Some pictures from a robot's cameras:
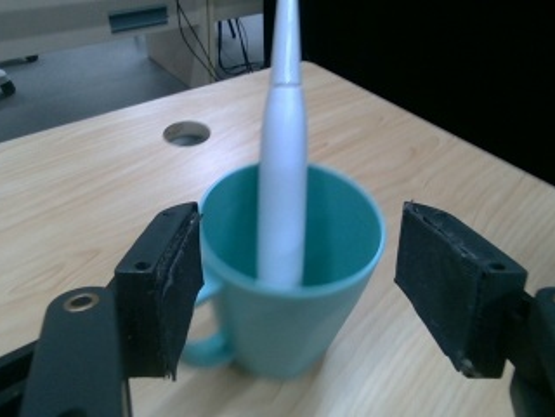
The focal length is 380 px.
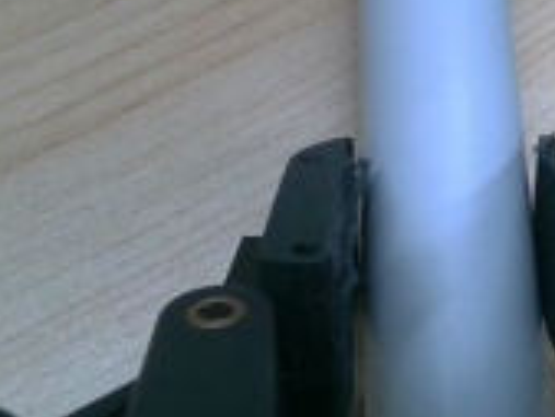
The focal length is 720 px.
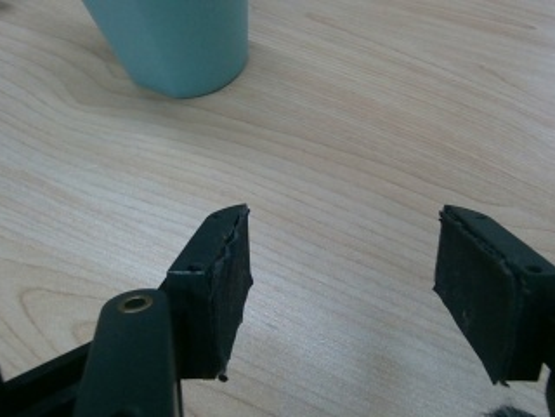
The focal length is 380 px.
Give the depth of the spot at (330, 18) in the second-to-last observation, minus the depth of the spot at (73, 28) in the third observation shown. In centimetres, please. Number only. -12
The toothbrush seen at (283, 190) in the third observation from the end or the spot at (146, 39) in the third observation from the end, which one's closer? toothbrush seen at (283, 190) in the third observation from the end
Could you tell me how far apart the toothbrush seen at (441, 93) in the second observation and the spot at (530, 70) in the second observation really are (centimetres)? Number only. 4
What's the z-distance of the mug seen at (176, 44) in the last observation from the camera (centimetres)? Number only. 18
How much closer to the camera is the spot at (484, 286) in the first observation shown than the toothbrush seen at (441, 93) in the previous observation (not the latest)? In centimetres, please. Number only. 2
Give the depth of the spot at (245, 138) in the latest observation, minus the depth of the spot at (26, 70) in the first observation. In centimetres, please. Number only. -143
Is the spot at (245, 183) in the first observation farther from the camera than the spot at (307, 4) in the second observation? Yep.
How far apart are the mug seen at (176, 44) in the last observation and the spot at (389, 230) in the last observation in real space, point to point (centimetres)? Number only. 13
